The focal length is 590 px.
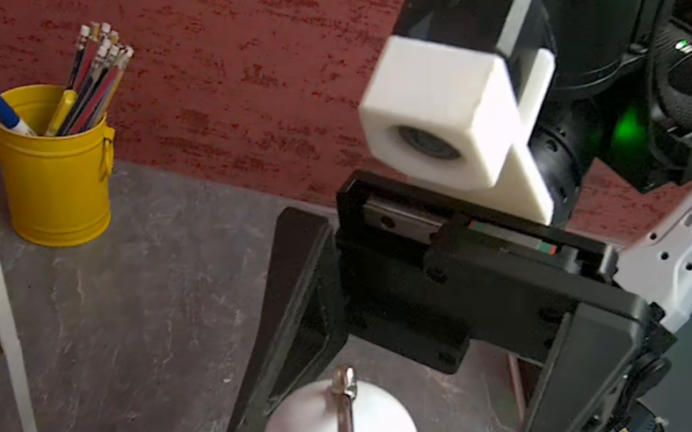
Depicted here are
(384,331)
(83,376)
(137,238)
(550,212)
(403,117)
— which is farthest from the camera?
(137,238)

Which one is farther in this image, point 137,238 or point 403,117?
point 137,238

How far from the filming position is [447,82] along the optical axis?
0.471ft

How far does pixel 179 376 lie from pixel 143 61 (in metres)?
0.391

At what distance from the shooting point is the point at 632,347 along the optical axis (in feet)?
0.565

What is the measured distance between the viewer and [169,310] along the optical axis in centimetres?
55.9

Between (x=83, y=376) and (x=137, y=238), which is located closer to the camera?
(x=83, y=376)

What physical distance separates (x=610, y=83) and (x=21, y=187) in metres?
0.515

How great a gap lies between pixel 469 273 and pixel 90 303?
0.446 meters

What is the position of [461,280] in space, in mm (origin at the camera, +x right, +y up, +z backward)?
(41, -22, -209)

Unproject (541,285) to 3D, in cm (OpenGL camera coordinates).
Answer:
(6.4, -2.2, -19.0)

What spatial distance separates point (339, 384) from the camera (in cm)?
12.8

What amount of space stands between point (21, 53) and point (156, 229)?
0.285 meters

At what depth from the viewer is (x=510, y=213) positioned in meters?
0.213

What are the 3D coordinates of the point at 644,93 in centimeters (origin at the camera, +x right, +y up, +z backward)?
(12.6, 4.7, -25.3)

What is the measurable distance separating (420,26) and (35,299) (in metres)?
0.503

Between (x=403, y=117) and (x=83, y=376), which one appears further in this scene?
(x=83, y=376)

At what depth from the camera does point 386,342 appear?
247 mm

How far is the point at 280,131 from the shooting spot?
77.0 centimetres

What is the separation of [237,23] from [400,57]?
1.937 ft

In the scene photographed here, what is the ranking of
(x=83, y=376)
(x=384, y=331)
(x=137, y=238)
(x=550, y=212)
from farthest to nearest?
1. (x=137, y=238)
2. (x=83, y=376)
3. (x=384, y=331)
4. (x=550, y=212)

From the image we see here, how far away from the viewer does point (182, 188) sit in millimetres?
709

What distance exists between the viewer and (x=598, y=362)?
17.2 cm
